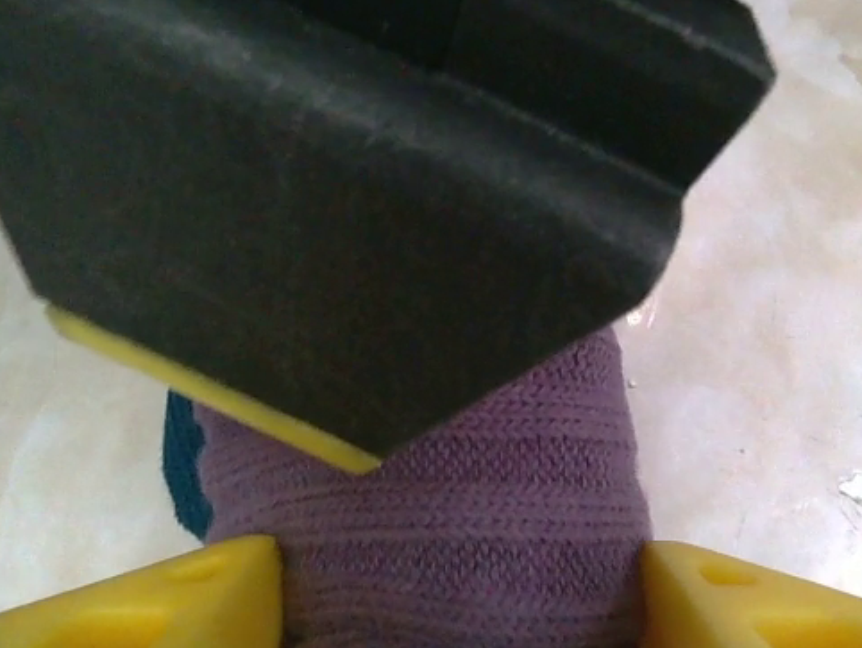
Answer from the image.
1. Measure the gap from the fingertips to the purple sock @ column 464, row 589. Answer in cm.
1.1 cm
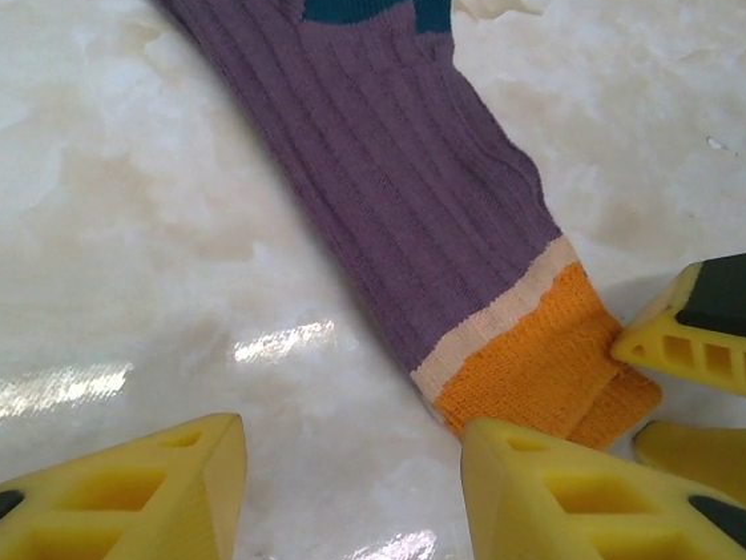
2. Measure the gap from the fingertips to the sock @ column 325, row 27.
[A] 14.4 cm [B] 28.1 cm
A
